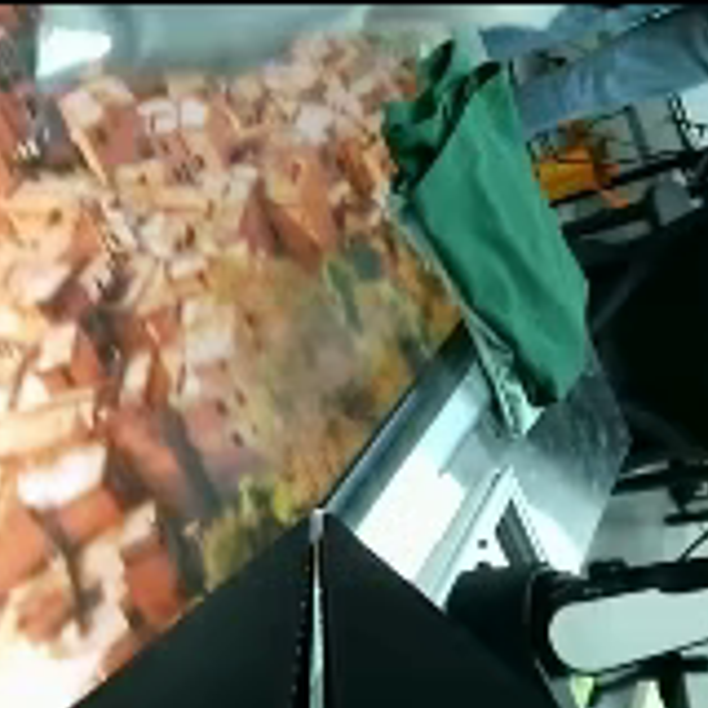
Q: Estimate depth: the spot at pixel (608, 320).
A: Roughly 1839 mm.
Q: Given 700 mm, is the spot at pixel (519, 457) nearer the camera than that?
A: No.
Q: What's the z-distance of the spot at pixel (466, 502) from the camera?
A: Roughly 953 mm.
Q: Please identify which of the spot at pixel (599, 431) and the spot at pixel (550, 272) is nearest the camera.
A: The spot at pixel (550, 272).
